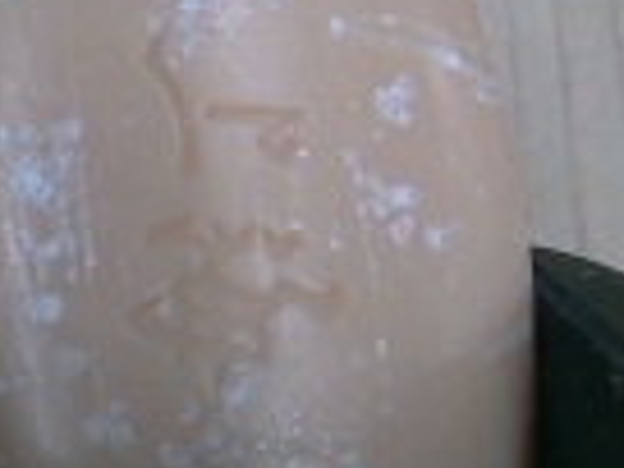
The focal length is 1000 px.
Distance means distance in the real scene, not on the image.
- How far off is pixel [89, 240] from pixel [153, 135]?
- 0.9 cm.
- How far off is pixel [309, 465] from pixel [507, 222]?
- 2.5 cm.
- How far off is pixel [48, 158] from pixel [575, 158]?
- 9.2 cm.
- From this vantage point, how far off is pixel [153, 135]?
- 7.3 cm.
